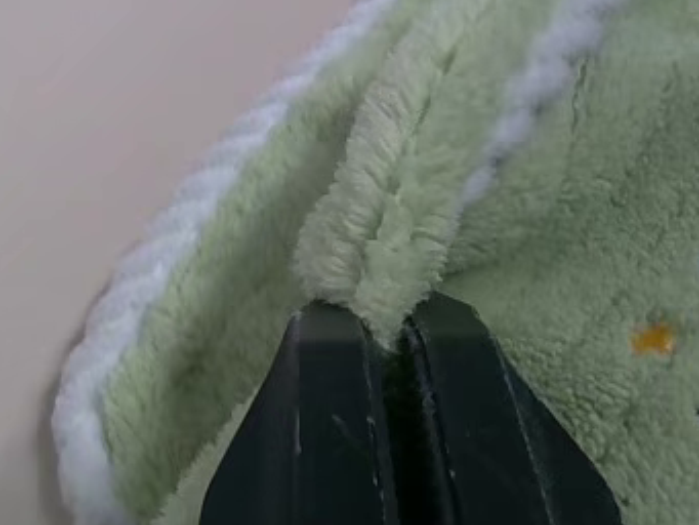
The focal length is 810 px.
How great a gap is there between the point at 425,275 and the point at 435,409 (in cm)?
2.0

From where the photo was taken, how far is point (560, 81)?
0.108 m

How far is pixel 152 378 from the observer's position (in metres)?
0.109

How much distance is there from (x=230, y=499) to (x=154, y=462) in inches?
1.73

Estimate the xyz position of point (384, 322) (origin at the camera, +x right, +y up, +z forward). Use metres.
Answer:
(0.003, -0.006, 0.082)

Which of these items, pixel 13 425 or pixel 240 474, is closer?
pixel 240 474

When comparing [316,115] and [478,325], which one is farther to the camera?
[316,115]

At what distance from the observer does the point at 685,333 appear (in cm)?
10.4

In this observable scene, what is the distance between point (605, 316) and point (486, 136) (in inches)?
1.07

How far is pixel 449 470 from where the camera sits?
0.213 feet

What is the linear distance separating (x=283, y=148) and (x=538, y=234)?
0.127 ft

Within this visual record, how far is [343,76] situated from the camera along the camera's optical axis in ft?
0.398

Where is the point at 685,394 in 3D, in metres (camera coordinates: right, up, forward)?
(0.041, -0.016, 0.101)

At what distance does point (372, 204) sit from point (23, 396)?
0.063 meters

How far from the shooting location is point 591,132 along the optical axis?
0.109 m

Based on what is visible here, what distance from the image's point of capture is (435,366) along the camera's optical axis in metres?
0.074

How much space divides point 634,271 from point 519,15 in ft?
0.122

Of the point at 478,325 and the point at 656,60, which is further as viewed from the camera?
the point at 656,60

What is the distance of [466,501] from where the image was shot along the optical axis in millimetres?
63

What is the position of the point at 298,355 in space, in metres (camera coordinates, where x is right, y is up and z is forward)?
(-0.005, -0.009, 0.075)

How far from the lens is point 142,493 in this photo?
0.338ft
